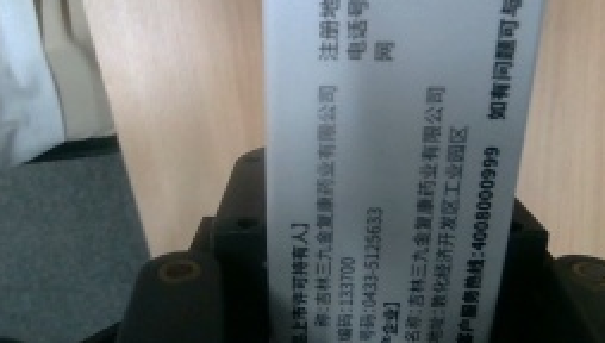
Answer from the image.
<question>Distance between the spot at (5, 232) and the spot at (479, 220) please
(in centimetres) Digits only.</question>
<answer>110.9</answer>
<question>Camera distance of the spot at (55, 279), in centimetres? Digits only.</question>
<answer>104.6</answer>
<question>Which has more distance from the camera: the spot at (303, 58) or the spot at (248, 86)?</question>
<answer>spot at (248, 86)</answer>
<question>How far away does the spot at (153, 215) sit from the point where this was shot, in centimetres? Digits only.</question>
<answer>35.3</answer>
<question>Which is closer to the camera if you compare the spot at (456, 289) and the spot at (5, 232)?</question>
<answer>spot at (456, 289)</answer>
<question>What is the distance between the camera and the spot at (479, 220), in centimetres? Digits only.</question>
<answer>6.8</answer>
